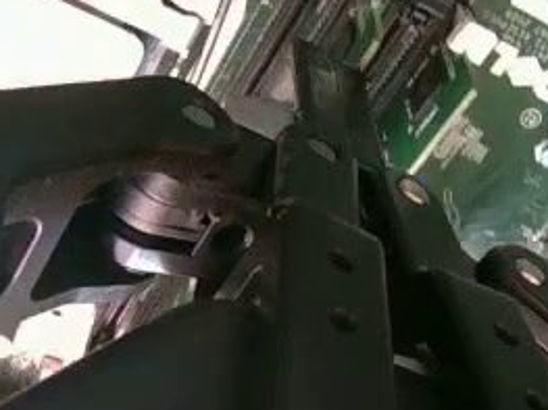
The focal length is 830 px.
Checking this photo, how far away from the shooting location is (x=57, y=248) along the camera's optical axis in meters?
0.10

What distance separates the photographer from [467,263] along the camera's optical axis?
0.12 metres

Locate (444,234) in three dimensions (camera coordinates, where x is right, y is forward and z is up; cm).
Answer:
(2.6, 12.6, -0.4)

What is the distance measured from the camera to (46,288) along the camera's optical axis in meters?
0.10

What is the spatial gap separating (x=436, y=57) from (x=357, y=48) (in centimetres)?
1.8

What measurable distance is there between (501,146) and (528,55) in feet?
0.08

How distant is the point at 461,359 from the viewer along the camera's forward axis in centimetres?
9.3

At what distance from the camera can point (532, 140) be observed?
0.20m

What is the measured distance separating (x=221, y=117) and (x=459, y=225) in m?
0.11

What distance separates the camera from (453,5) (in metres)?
0.17

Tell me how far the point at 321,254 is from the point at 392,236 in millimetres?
28

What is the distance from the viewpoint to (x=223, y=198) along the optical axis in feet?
0.37

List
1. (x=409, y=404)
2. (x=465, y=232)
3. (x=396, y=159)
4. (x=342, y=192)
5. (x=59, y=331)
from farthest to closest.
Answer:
(x=59, y=331)
(x=465, y=232)
(x=396, y=159)
(x=342, y=192)
(x=409, y=404)

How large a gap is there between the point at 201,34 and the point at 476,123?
70 mm

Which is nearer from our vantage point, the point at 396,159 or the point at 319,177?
the point at 319,177

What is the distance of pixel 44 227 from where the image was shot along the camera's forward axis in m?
0.10

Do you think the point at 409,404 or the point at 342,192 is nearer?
the point at 409,404

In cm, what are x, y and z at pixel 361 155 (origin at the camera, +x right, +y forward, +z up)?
(1.4, 13.8, 0.8)

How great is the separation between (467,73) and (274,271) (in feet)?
0.28

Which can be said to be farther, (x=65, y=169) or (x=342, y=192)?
(x=342, y=192)

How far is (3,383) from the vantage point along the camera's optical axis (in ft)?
0.86

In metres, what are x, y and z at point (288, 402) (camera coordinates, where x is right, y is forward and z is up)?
(0.001, 0.072, -0.017)

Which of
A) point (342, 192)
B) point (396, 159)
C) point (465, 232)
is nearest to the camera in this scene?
point (342, 192)
